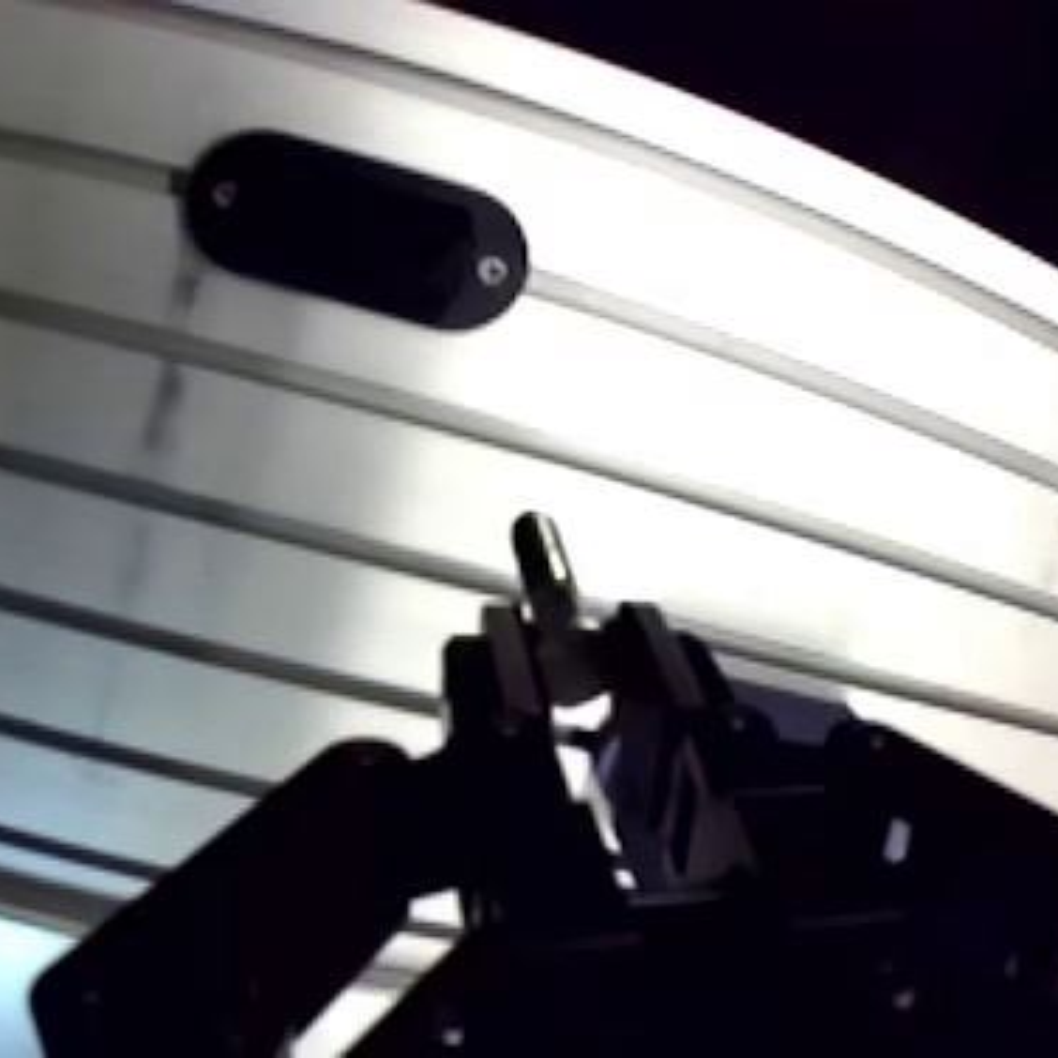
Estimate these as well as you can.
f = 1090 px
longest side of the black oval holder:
10.7 cm
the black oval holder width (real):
4.4 cm
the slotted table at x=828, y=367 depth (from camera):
34.1 cm
